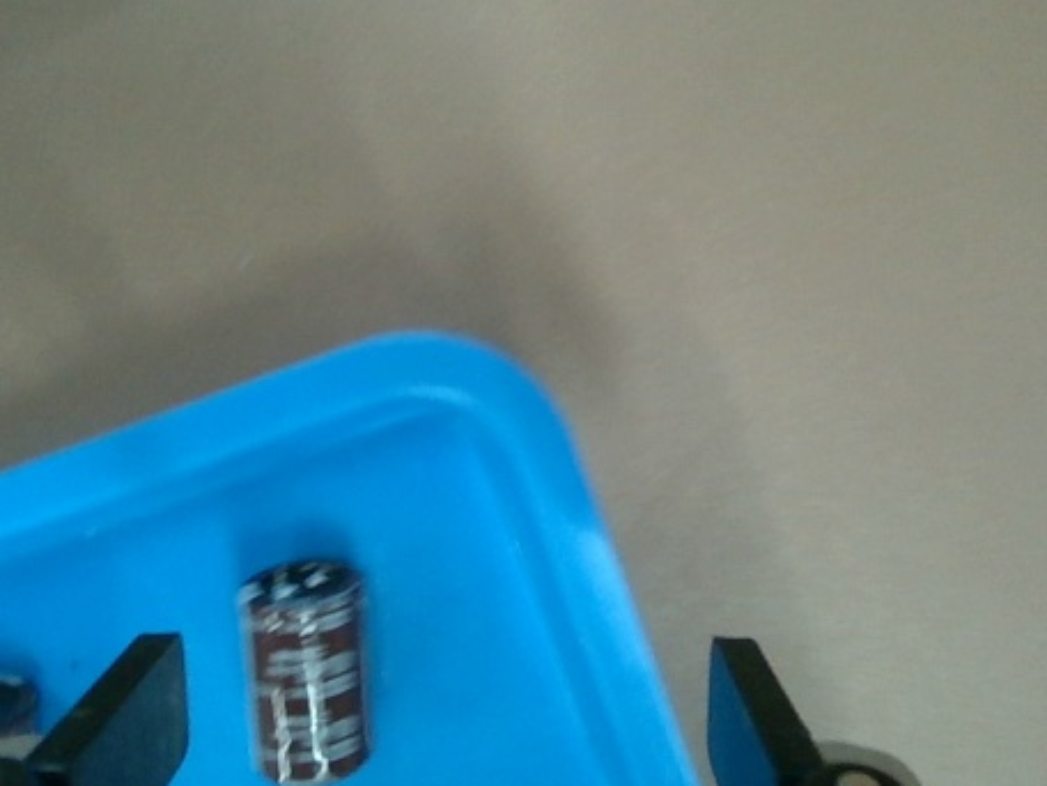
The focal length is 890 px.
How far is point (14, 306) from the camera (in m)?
0.221
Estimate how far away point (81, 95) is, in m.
0.213
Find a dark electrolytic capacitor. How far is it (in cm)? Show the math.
Location: (306, 699)
Endpoints: (249, 675), (366, 671)
Span in pixels = sqrt((366 - 249)**2 + (675 - 671)**2) = 117 px
True span ~ 2.7 cm
Depth = focal length * true span / span in pixels = 890 * 2.7 / 117 = 20.5 cm
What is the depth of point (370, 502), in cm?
22.4
